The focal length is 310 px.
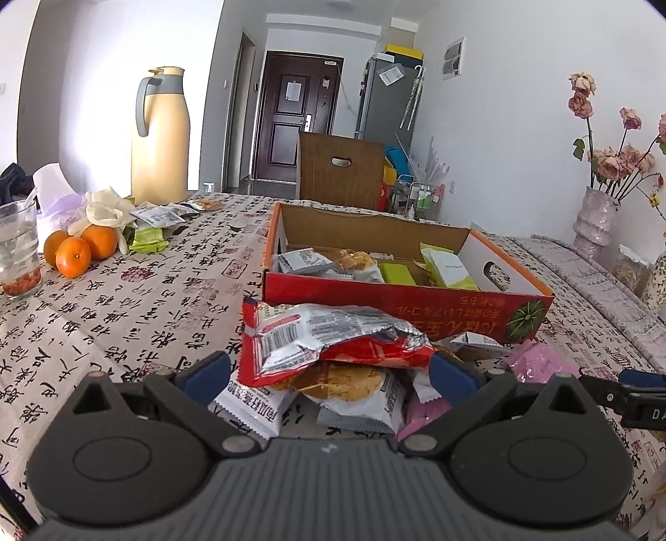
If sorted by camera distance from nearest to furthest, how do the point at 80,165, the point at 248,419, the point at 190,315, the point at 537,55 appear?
the point at 248,419 < the point at 190,315 < the point at 537,55 < the point at 80,165

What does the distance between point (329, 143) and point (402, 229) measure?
0.901 metres

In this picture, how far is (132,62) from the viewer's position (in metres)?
1.974

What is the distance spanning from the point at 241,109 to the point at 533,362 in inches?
166.43

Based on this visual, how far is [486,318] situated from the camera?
29.8cm

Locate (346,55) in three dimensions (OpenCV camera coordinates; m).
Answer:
(0.236, -3.391, 3.891)

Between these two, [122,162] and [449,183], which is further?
[122,162]

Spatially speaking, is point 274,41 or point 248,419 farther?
point 274,41

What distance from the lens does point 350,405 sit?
18.6cm

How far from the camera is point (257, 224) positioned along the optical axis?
56.9 cm

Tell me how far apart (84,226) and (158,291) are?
0.172 metres

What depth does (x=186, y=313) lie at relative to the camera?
0.966 feet

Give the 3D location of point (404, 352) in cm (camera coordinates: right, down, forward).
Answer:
(4.9, 5.0, 20.0)

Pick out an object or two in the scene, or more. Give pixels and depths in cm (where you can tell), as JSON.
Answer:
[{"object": "red cardboard box", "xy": [400, 304], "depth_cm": 27.3}, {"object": "glass", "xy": [19, 250]}, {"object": "cream thermos", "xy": [160, 137], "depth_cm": 53.4}, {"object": "red-and-silver packet", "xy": [329, 337], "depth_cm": 19.1}, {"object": "round-biscuit packet", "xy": [346, 385], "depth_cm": 19.2}]

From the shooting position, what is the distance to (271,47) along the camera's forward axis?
3.757 metres

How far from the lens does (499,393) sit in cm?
7.6

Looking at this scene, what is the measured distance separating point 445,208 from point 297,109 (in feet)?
11.046

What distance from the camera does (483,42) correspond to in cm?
142.3
